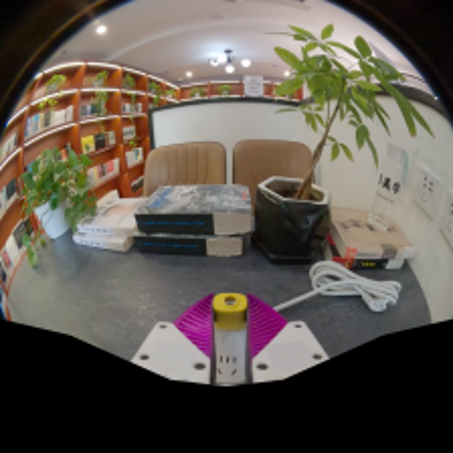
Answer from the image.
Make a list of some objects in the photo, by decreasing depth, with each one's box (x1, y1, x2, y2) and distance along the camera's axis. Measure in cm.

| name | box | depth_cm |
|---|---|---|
| green potted plant | [218, 85, 231, 97] | 351.4 |
| brown leather chair | [233, 140, 311, 210] | 76.4 |
| brown leather chair | [144, 142, 226, 196] | 75.7 |
| thick book | [77, 198, 144, 237] | 35.2 |
| thick book | [73, 231, 133, 253] | 31.1 |
| thick book | [133, 233, 245, 257] | 30.5 |
| thick book | [135, 184, 253, 235] | 27.9 |
| thick book | [330, 206, 415, 259] | 25.7 |
| black plant pot | [253, 176, 332, 263] | 25.0 |

